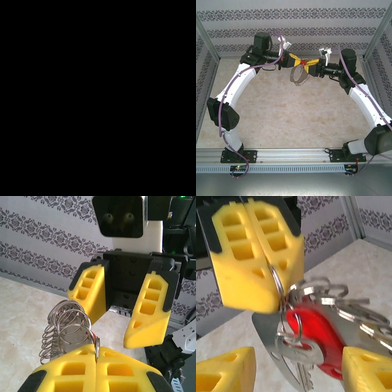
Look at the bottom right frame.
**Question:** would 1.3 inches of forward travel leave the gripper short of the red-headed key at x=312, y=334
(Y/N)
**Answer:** N

